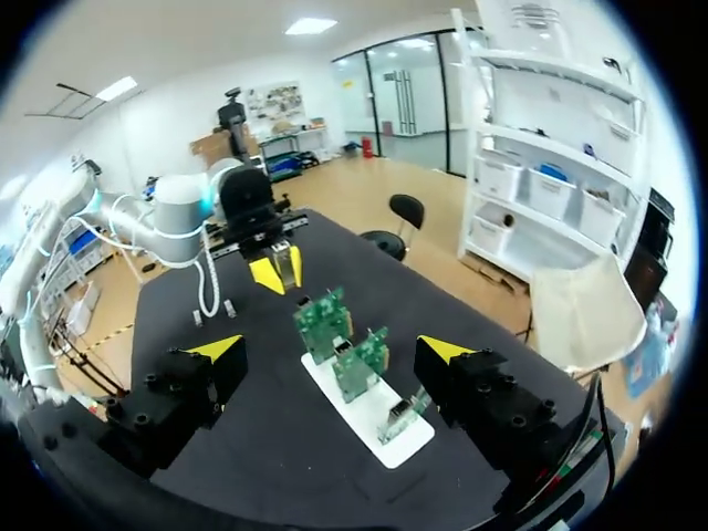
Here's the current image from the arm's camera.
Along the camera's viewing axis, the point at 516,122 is 110 cm out.
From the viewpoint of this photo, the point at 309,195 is 297 cm away.
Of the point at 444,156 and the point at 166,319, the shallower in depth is the point at 166,319.
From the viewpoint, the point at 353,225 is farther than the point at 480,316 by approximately 183 cm.
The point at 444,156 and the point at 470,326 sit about 346 cm from each other.
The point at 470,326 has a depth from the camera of 35 cm.
